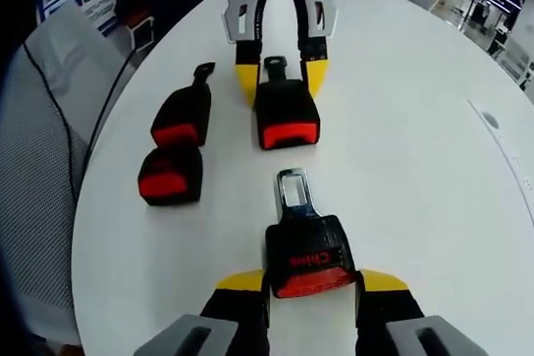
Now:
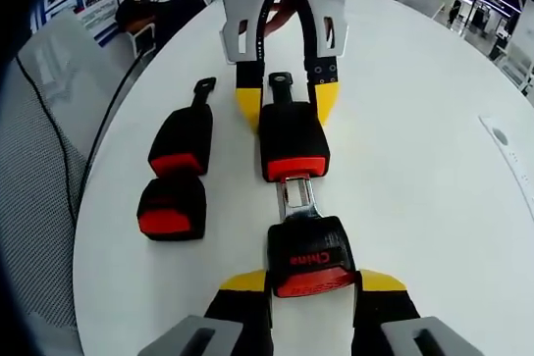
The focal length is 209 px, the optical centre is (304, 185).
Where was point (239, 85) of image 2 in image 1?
[238, 62]
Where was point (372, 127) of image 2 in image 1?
[363, 105]
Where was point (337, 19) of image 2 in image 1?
[327, 3]
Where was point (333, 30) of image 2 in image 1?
[323, 14]
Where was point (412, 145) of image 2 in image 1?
[403, 122]
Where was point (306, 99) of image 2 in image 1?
[299, 76]
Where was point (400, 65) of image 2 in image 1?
[393, 51]
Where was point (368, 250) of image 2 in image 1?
[358, 214]
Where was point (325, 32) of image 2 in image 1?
[316, 15]
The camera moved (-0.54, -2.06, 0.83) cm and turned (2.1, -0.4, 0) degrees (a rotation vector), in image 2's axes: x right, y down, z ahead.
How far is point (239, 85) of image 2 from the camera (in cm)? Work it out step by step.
Match in image 1: (238, 62)
Lens distortion: too large to triangulate
Depth ≈ 14.9 cm
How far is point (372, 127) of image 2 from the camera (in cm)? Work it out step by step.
Match in image 1: (363, 105)
Lens distortion: too large to triangulate
Depth ≈ 21.0 cm
